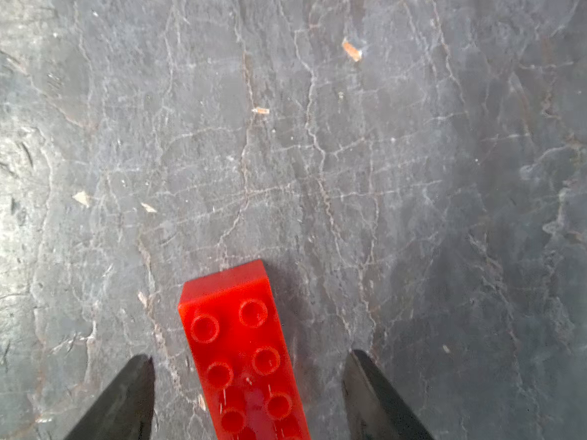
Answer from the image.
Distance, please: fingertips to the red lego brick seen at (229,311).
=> 0.9 in
